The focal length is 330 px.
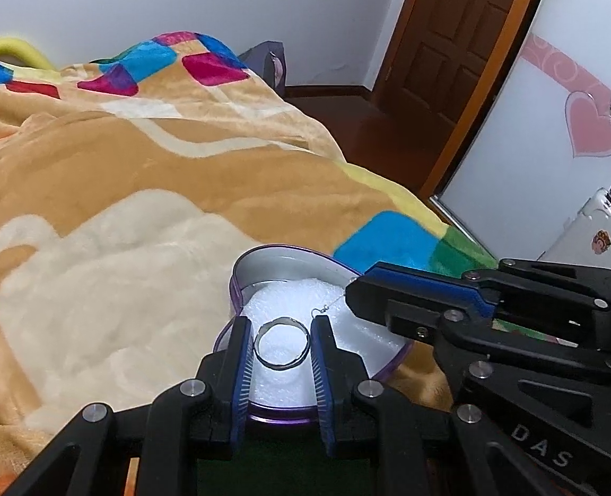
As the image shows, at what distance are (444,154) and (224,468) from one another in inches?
48.53

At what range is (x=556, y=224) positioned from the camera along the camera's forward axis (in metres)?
0.862

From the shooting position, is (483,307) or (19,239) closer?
(483,307)

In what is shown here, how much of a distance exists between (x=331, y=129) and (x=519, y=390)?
1.731m

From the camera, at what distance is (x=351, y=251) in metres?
0.236

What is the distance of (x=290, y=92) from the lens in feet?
5.818

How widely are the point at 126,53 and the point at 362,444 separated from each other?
0.768 meters

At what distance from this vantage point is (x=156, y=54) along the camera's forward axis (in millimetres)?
521

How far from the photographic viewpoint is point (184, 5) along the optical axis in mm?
1014

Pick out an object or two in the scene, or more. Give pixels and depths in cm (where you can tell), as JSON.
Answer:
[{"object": "tin", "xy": [241, 274], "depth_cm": 17.5}, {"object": "ring", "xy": [281, 344]}]

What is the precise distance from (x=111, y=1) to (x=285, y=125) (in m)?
1.061

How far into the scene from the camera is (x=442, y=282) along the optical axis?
123 millimetres

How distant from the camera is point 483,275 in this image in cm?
12.8

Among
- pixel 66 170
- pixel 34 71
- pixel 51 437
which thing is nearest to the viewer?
pixel 51 437

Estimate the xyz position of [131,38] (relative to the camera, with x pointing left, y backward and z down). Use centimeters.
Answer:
(69.7, -99.1, -86.1)

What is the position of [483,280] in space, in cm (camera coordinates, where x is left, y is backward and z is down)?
(-7.6, -12.4, 1.4)

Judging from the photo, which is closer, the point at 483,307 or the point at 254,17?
the point at 483,307

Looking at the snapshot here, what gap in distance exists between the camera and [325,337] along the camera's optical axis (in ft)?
0.356
